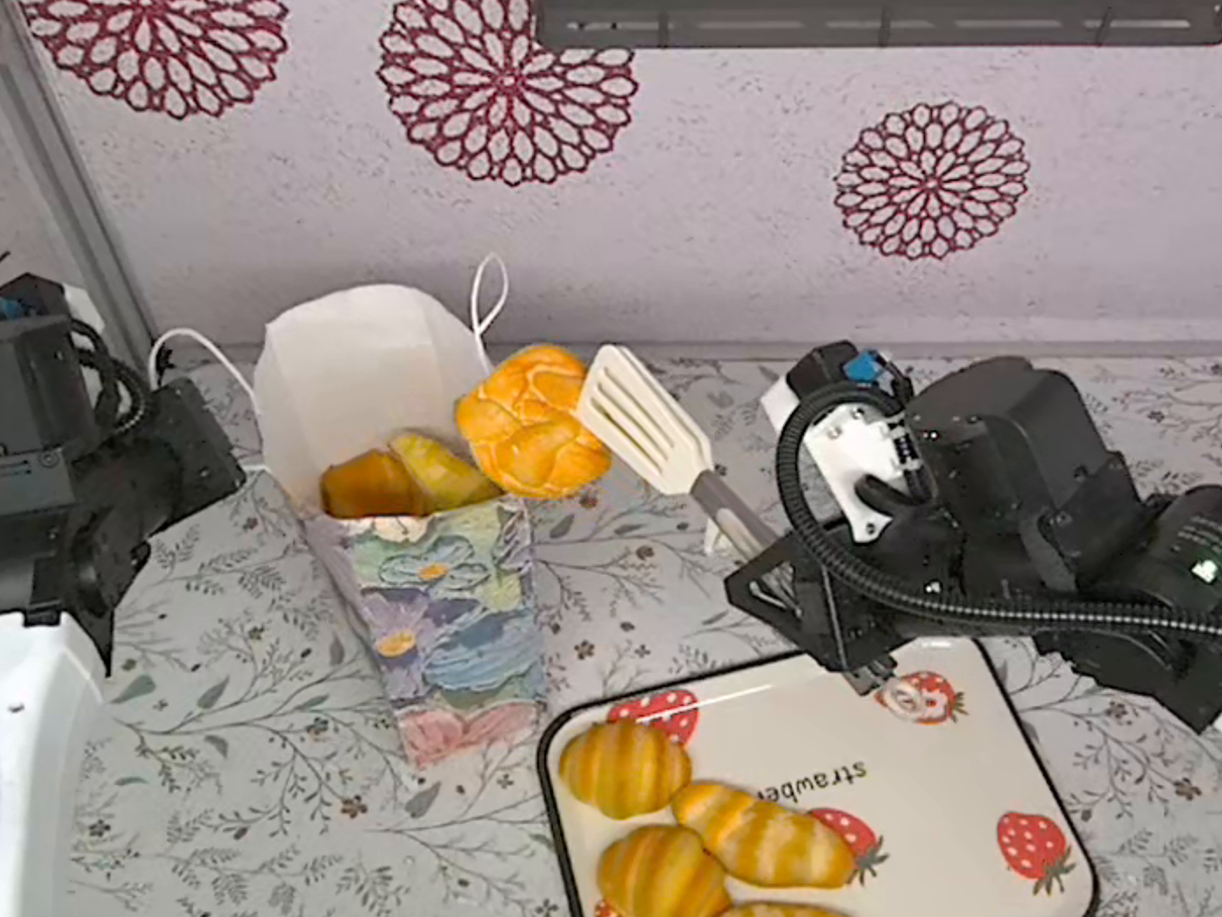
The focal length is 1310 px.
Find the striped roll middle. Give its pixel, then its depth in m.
(787, 845), 0.892 m
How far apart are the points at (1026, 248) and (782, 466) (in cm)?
74.3
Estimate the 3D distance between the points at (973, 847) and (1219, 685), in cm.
48.9
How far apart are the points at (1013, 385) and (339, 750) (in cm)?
66.3
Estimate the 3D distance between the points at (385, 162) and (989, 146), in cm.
51.8
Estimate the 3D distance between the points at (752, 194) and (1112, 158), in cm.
31.4
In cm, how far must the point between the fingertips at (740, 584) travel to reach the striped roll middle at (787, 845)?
27.9
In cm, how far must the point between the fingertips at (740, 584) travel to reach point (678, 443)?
8.2
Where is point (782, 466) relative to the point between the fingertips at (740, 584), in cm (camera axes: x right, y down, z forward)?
1.4, -6.1, -15.0
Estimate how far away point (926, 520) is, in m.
0.604
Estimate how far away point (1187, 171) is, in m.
1.138
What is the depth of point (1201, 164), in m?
1.133
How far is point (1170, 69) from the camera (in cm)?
106.6
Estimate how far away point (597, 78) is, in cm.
106.5
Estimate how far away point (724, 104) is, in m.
1.088
